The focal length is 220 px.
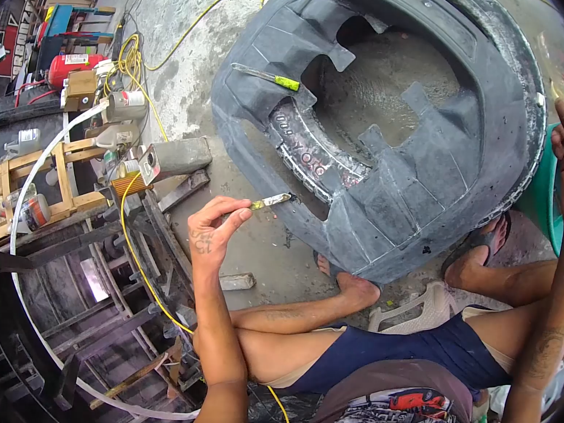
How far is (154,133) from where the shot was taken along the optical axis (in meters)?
0.964

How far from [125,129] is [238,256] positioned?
94.2 cm

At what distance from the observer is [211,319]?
0.325 meters

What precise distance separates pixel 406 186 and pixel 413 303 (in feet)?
1.468

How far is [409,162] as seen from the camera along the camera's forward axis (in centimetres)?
27.4

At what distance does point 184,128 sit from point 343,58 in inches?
30.02

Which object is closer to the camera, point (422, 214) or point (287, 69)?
point (422, 214)

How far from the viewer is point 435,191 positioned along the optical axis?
0.261 m

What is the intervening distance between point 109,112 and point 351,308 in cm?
136.3

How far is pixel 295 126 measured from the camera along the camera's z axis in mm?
388

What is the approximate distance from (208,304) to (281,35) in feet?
1.538

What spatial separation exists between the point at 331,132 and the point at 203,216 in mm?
386

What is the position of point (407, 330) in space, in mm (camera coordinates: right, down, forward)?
(309, 292, 430)

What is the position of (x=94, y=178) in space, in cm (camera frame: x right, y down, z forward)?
(-167.1, -28.8, 144.9)

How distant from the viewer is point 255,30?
12.54 inches

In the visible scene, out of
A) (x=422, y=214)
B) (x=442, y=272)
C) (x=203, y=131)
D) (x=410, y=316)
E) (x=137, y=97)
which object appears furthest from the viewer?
(x=137, y=97)

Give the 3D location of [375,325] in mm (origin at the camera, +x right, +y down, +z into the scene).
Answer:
(280, 341, 561)

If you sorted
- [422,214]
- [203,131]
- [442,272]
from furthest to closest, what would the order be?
[203,131] > [442,272] > [422,214]

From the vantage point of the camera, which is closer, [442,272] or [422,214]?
[422,214]

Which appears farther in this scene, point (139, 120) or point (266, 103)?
point (139, 120)

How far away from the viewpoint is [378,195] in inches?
11.86

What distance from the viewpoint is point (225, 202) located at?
326 mm

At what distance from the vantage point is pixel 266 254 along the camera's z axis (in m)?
0.798
